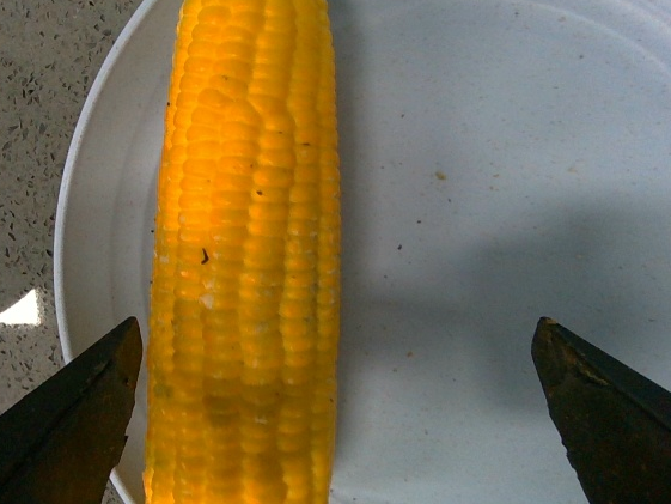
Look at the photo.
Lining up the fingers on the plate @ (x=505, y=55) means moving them 52 mm right and 44 mm up.
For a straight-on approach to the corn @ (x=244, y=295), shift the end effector 17 mm left and 6 mm up.
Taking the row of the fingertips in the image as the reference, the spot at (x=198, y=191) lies above it.
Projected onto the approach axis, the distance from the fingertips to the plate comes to 62 mm.
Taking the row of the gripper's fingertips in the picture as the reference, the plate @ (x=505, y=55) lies above it.
